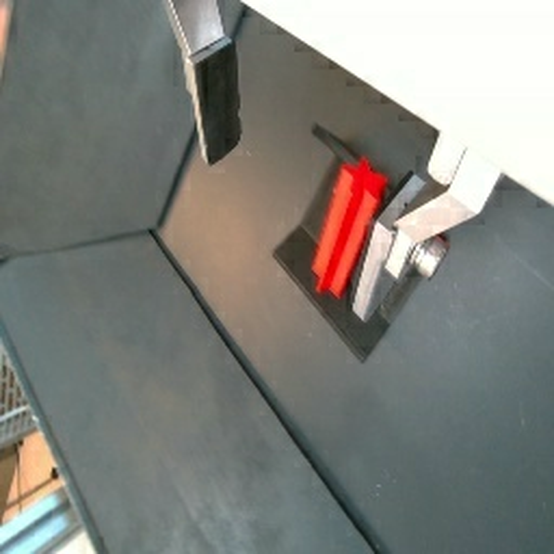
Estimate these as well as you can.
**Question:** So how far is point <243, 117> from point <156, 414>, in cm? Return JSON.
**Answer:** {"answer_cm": 27.7}

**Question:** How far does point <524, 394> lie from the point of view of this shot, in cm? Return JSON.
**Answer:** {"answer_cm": 27.7}

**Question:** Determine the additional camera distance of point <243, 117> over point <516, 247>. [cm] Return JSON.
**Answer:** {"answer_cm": 11.9}

